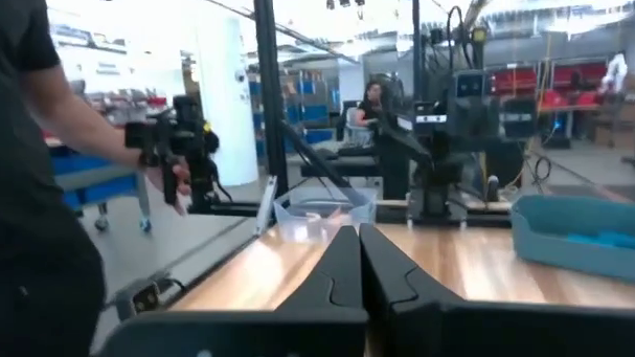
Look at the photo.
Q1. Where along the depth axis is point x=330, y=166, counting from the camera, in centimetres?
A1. approximately 78.0 centimetres

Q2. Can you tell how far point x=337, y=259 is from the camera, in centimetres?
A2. approximately 7.9 centimetres

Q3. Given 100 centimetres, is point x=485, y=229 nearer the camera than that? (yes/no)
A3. yes

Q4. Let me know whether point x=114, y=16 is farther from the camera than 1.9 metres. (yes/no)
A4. yes

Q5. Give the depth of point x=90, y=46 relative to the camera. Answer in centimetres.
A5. approximately 423.4 centimetres

